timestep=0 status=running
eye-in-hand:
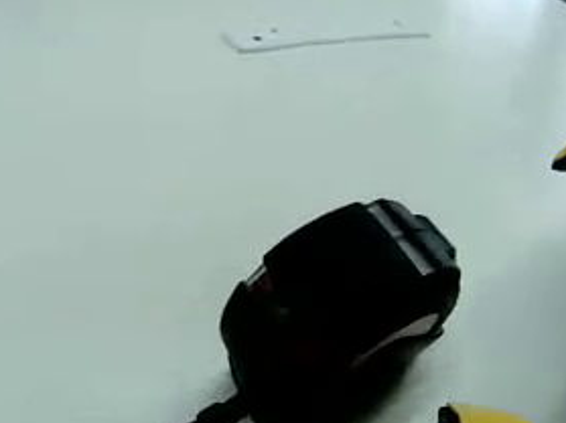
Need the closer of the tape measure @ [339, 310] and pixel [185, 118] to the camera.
tape measure @ [339, 310]

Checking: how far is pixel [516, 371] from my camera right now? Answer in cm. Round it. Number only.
19

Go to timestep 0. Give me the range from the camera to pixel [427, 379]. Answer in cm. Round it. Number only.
19

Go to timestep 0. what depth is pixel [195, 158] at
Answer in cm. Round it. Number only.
28

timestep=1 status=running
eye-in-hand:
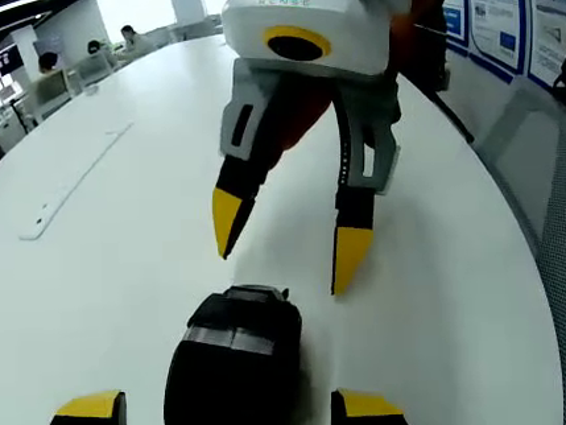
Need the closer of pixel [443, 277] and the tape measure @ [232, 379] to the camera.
tape measure @ [232, 379]

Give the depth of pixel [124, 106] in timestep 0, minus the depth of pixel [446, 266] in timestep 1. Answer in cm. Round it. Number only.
11

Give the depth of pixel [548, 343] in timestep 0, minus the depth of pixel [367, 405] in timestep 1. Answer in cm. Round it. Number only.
13

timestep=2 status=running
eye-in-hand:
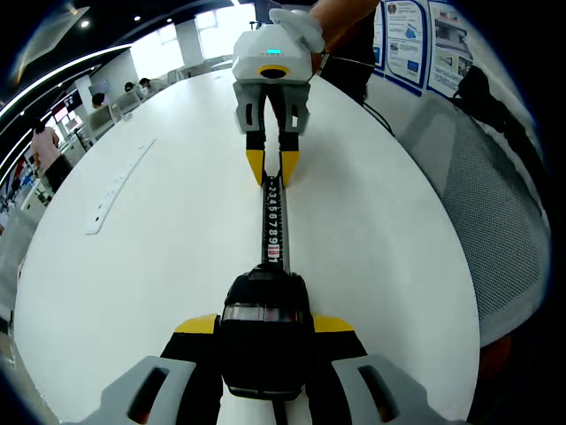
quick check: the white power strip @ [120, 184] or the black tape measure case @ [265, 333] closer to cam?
black tape measure case

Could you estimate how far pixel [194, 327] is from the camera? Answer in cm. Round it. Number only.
8

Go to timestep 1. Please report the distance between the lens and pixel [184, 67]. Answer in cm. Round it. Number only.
80

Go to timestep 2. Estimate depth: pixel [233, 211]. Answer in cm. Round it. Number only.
23

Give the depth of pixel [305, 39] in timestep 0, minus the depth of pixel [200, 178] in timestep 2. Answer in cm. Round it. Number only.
18

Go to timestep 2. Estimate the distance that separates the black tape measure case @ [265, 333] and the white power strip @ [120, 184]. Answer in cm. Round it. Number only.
41

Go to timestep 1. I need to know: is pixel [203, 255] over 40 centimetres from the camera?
no

